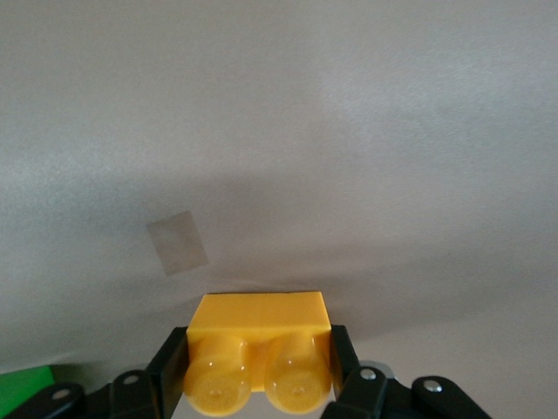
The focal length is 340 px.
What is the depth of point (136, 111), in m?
0.164
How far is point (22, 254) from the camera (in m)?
0.173
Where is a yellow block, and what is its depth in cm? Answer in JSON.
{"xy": [253, 342], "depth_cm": 14.6}
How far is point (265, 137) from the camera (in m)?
0.168
